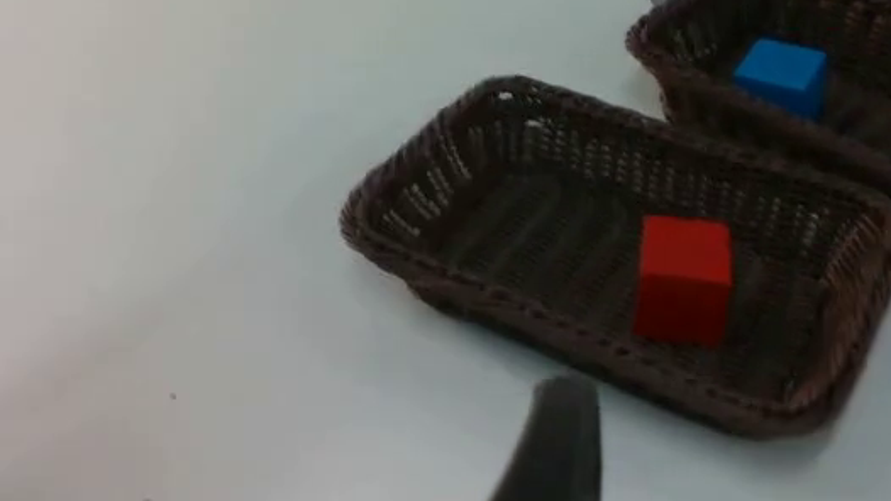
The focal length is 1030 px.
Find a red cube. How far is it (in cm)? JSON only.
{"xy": [686, 275], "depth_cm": 54.5}
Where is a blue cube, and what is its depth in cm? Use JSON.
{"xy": [785, 75], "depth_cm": 69.3}
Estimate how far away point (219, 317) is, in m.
0.596
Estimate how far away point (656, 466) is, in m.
0.522
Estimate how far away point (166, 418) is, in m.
0.539
